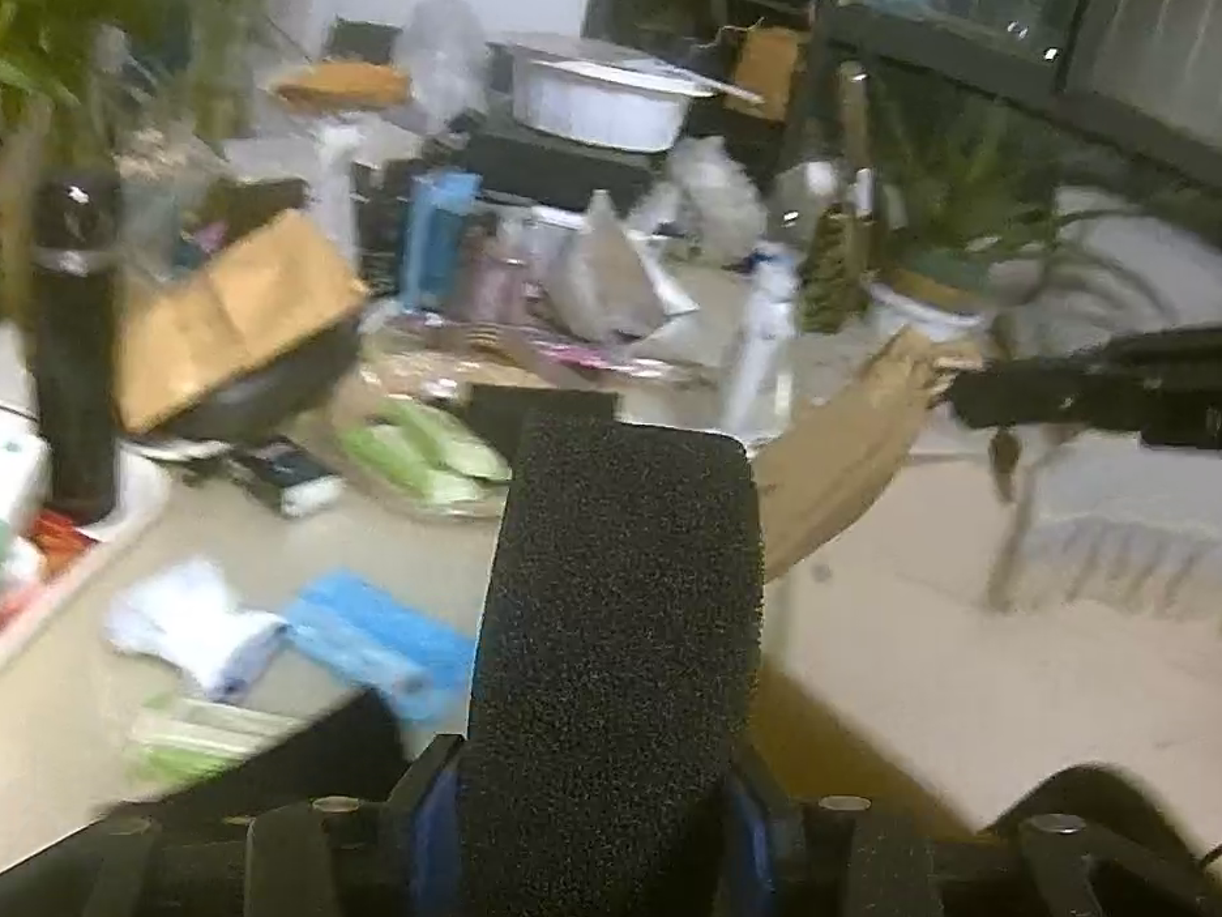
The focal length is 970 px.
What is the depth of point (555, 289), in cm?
97.5
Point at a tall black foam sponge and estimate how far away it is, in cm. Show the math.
Position in the image: (615, 660)
Edges: (469, 702), (734, 748)
Size in pixels = sqrt((734 - 469)^2 + (748 - 702)^2) = 269 px
True size ≈ 3.3 cm
Distance from the camera = focal length * true size / size in pixels = 970 * 3.3 / 269 = 11.9 cm
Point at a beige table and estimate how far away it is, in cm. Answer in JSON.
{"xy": [407, 547], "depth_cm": 64.0}
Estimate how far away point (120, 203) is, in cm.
48.7
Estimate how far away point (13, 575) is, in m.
0.481
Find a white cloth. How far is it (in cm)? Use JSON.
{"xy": [197, 627], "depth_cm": 47.7}
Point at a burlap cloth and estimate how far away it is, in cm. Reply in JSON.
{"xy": [850, 451], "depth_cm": 26.8}
